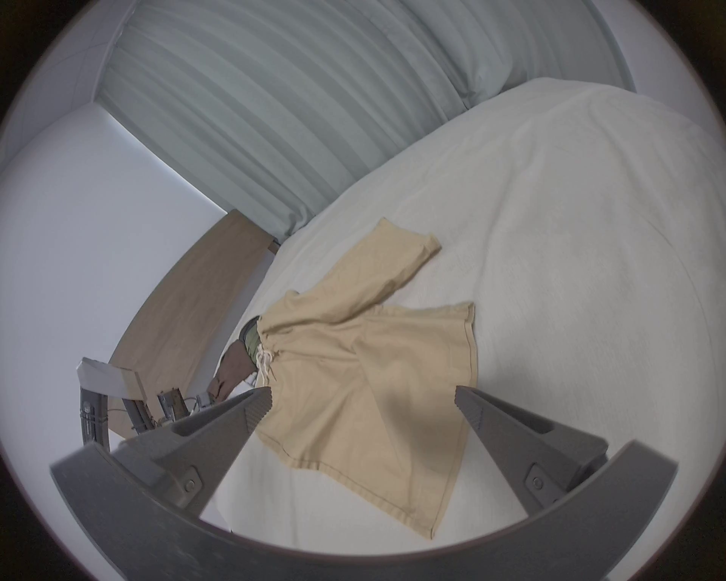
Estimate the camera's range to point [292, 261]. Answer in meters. 0.87 m
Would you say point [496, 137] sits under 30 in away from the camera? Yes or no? Yes
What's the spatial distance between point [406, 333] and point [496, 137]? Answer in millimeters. 548 mm
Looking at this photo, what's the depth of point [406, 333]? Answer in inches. 9 in
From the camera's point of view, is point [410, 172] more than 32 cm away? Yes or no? Yes
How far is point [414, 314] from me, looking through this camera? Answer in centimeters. 23 cm
